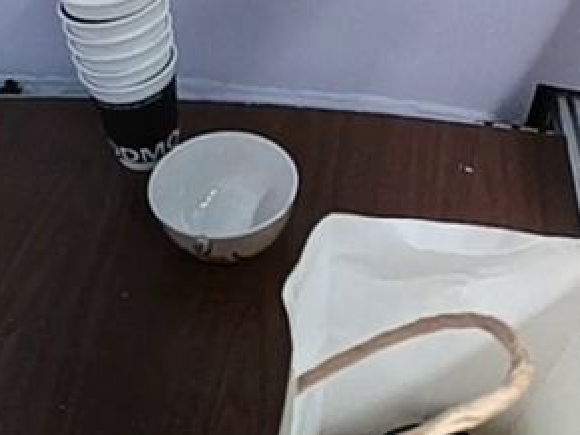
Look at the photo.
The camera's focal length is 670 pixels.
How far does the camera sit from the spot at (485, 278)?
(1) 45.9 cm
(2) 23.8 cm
2
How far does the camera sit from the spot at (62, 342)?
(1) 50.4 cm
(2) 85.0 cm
1
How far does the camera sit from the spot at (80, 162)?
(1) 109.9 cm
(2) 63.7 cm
2
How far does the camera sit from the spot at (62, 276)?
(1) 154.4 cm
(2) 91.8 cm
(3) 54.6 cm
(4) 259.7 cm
3
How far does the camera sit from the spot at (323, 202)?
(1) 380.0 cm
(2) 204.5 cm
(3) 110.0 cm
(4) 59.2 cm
4
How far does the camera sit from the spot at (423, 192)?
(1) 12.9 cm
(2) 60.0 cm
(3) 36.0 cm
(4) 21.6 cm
2
